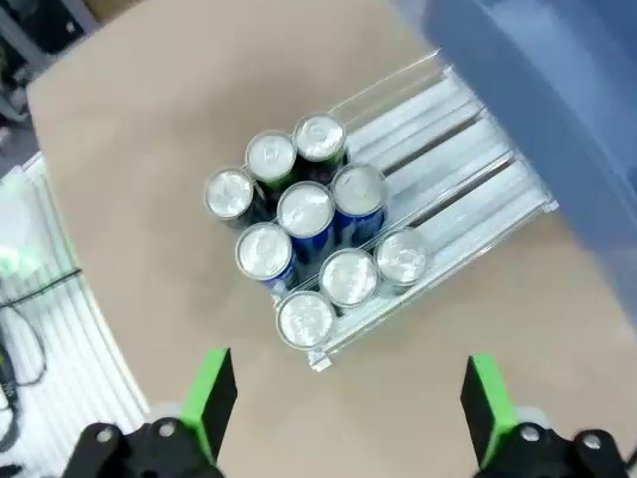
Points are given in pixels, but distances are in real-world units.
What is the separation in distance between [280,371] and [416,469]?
20.5 centimetres

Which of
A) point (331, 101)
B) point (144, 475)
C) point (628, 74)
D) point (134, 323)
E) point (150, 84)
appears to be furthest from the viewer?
point (150, 84)

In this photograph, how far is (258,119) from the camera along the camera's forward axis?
0.57 m

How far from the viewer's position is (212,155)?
22.28 inches

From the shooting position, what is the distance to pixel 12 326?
67.9 cm

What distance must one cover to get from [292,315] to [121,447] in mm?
288

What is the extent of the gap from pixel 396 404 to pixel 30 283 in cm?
68.9

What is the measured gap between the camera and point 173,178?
565 mm

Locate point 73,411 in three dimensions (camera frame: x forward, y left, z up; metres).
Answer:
(0.636, 0.440, -0.305)

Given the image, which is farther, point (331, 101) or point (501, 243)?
point (331, 101)

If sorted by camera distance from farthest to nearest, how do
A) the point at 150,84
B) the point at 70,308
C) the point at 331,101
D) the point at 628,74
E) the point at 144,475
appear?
the point at 70,308 → the point at 150,84 → the point at 331,101 → the point at 628,74 → the point at 144,475

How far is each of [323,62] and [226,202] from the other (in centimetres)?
28.9

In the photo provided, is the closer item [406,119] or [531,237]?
[531,237]

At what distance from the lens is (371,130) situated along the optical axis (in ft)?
1.81

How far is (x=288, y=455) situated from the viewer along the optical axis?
0.47 m

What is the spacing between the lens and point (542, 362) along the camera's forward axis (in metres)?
0.47

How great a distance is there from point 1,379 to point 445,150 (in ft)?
2.83

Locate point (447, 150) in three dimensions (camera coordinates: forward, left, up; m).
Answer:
(0.535, -0.168, 0.116)

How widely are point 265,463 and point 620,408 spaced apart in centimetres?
47.2

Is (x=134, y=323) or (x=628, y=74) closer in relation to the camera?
(x=628, y=74)

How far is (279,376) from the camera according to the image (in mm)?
497

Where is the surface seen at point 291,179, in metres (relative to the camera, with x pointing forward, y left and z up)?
(0.439, 0.028, 0.061)

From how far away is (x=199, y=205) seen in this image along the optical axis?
55.3 cm
